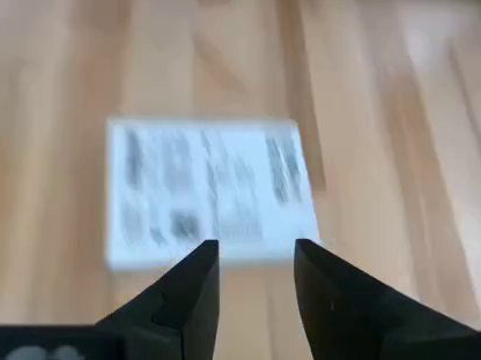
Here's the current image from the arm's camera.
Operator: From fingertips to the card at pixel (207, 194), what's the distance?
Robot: around 4.2 in
